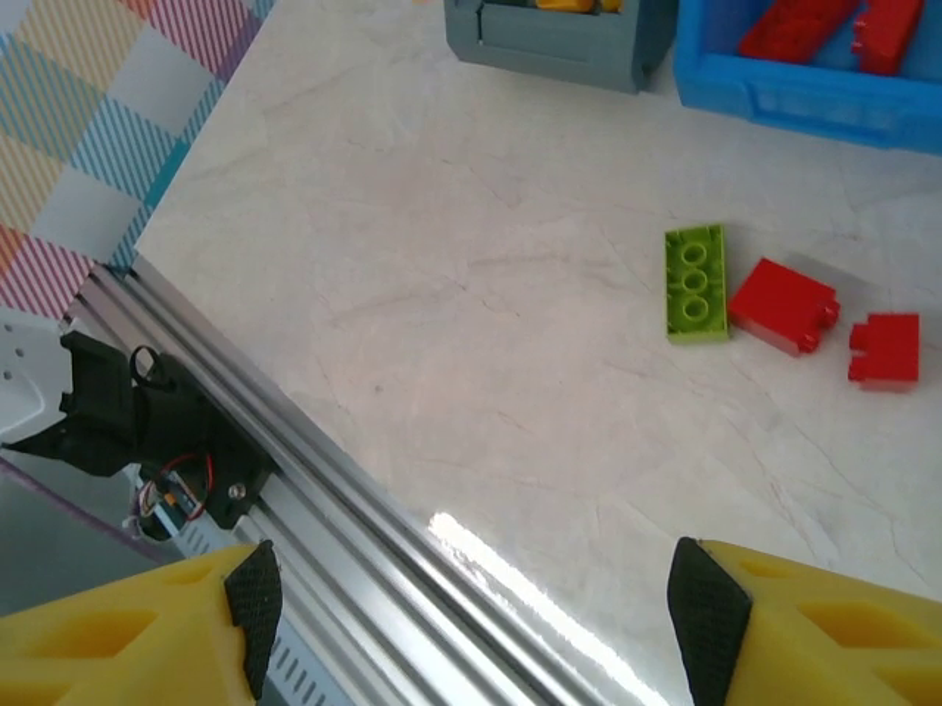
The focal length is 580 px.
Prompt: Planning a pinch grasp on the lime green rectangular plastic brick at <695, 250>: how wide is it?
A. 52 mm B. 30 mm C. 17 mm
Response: B

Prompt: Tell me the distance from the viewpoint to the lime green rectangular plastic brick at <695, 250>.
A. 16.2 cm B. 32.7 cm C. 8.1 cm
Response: B

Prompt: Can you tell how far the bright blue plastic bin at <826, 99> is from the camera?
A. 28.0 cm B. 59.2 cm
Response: A

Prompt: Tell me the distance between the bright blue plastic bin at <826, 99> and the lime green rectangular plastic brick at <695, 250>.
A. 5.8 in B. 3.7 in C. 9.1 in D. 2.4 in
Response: B

